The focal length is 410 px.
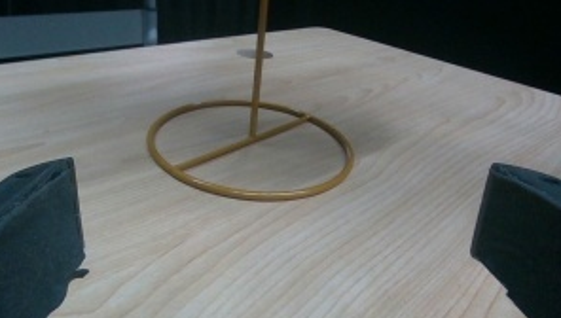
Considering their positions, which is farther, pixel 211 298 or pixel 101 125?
pixel 101 125

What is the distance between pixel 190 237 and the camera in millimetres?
220

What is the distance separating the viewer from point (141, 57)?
19.19 inches

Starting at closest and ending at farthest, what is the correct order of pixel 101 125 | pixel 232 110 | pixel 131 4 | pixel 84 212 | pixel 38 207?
pixel 38 207 < pixel 84 212 < pixel 101 125 < pixel 232 110 < pixel 131 4

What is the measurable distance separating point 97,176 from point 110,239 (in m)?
0.064

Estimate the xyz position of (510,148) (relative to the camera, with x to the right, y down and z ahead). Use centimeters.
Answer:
(20.3, -0.9, 38.7)

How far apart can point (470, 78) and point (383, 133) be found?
0.911 ft

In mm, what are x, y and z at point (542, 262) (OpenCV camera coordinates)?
(47, 19, 78)

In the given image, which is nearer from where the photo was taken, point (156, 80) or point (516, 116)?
point (156, 80)

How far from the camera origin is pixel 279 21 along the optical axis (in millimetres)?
1698

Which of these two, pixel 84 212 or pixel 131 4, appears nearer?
pixel 84 212

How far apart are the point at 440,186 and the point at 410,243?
0.262ft

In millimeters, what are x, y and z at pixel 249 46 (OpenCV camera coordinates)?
(-47, -162, 593)

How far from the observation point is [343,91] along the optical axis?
466 mm

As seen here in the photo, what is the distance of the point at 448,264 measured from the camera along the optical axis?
23.3 cm

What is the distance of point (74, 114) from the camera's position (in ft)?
1.081

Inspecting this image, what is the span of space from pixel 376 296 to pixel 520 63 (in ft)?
3.909

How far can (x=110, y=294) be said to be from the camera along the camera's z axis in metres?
0.179

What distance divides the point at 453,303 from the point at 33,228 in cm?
19.7

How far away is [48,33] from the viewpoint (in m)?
1.559

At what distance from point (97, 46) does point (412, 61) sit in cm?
151.3

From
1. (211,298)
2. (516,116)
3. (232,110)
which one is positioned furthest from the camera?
(516,116)

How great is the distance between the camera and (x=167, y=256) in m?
0.205
